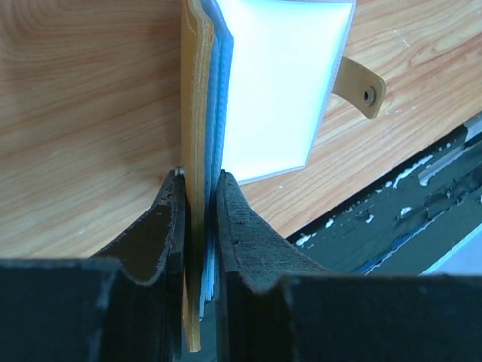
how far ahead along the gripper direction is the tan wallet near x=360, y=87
~6.7 cm
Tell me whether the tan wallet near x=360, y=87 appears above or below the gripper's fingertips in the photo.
Above
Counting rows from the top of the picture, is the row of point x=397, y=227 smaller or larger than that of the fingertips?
Larger
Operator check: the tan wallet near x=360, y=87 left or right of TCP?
Right
